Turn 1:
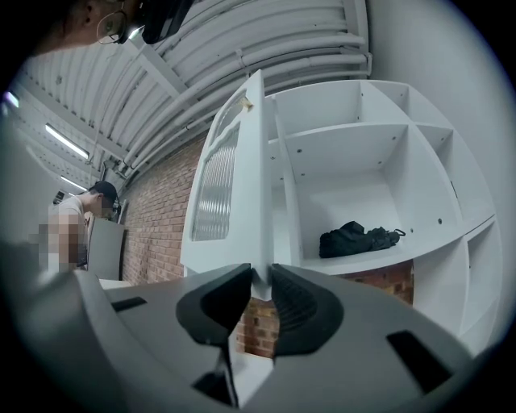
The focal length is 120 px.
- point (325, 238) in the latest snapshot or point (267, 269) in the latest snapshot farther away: Point (325, 238) in the latest snapshot.
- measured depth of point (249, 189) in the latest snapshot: 14.1 cm.
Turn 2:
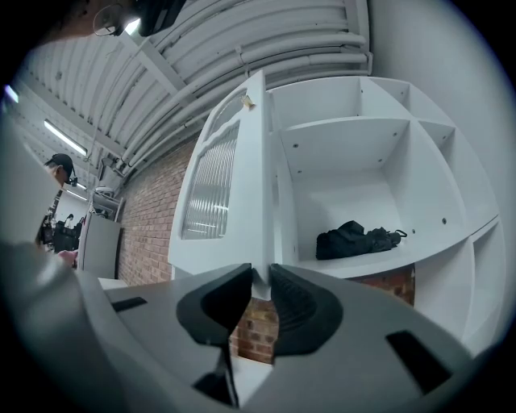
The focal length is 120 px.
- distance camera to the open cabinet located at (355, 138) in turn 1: 27.0 cm.
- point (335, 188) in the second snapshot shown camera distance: 41.6 cm.
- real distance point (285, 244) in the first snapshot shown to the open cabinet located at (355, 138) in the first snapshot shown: 41.4 cm.
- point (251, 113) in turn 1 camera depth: 19.4 cm.
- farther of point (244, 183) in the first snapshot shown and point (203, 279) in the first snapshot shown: Point (244, 183) in the first snapshot shown.
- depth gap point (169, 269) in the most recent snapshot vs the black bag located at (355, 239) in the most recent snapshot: 38.7 cm.
